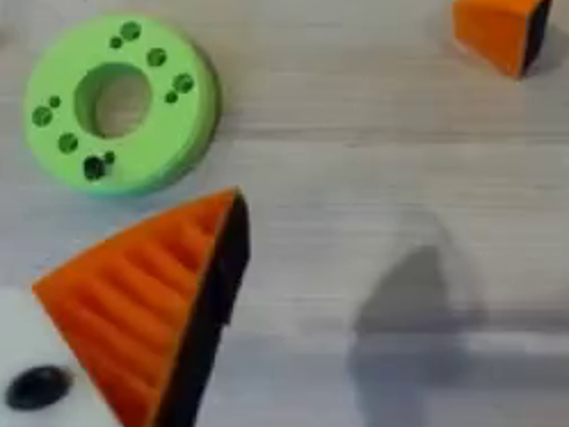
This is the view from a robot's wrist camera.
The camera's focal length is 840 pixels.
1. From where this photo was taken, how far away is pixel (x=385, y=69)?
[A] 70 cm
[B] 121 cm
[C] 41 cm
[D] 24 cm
C
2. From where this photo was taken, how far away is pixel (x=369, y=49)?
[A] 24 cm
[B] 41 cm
B
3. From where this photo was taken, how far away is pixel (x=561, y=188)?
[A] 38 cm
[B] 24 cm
A
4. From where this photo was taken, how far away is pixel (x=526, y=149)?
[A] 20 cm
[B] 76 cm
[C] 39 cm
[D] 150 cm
C
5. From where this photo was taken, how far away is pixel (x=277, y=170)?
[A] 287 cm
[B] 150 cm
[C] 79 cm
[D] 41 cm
D
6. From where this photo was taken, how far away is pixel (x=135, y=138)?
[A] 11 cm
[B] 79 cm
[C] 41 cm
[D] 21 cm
C
